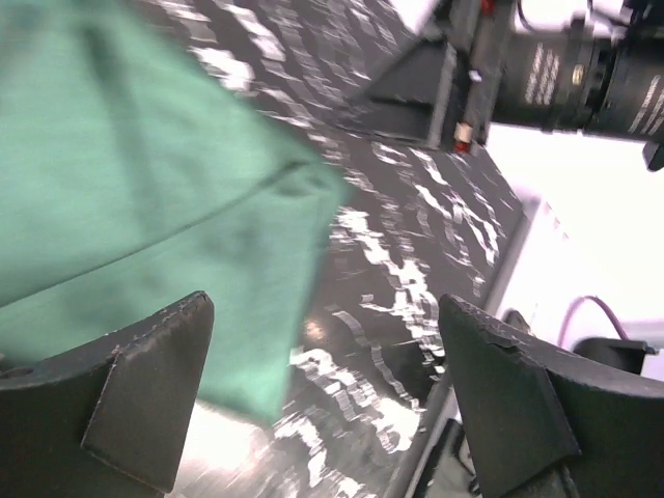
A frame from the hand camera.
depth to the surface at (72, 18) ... 263mm
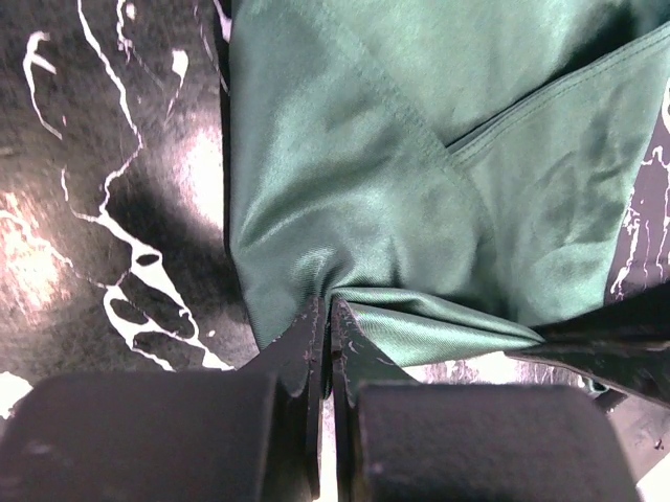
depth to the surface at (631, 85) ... 225mm
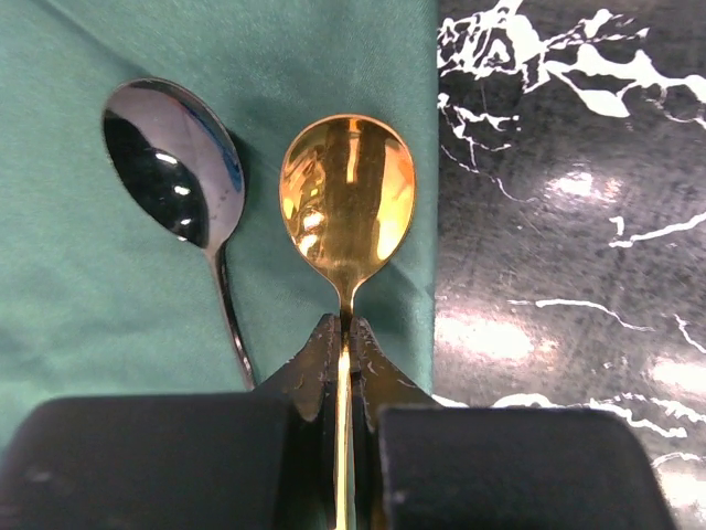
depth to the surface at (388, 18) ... 127mm
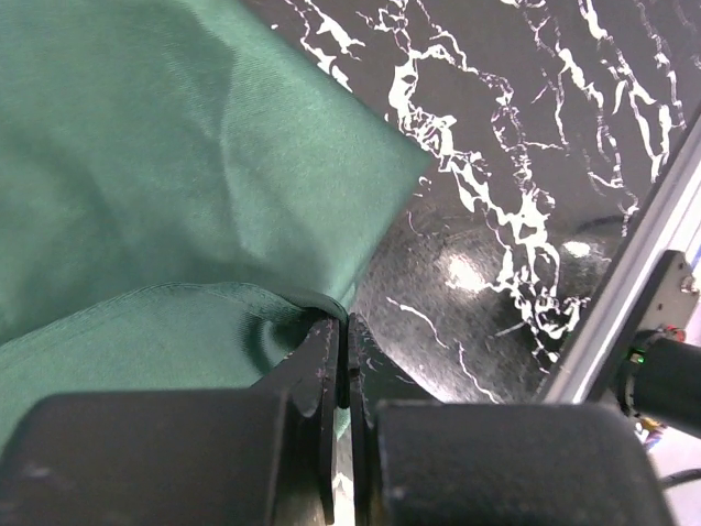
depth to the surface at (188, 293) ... 157mm
